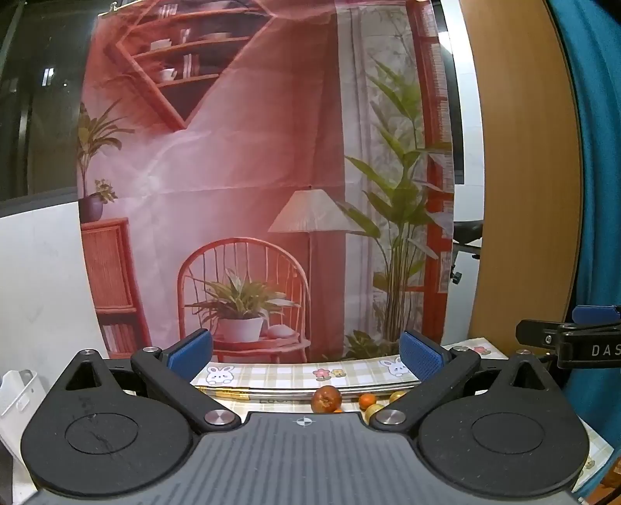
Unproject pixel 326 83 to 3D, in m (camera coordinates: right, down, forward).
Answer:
(0.065, -0.528, 0.734)

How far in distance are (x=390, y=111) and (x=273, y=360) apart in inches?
34.63

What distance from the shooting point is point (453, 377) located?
2.90 inches

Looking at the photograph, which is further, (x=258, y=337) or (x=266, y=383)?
(x=258, y=337)

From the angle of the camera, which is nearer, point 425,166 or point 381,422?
point 381,422

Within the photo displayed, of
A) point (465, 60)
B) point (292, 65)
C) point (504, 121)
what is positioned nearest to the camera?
point (504, 121)

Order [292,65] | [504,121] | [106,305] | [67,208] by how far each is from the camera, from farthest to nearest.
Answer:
[67,208] > [106,305] > [292,65] > [504,121]

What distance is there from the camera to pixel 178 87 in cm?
68.0

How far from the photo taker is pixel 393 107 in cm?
77.1

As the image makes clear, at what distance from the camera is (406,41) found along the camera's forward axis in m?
0.717

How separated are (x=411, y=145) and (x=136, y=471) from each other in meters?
0.944

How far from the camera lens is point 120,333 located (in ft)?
2.692

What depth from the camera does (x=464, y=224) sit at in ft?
3.410

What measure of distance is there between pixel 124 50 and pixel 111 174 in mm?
439

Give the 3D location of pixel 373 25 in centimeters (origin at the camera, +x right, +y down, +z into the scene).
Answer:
(22.7, -77.8, 69.2)

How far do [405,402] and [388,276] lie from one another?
2.839 ft

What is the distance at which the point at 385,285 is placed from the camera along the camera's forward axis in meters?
0.903

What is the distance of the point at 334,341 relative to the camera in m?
0.934

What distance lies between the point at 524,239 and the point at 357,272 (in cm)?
52.0

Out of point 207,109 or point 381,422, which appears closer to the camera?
point 381,422

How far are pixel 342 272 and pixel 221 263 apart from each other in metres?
0.362

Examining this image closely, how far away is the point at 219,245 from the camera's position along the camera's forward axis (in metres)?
0.809

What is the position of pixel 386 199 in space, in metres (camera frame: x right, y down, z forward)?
(0.248, -0.191, 0.838)
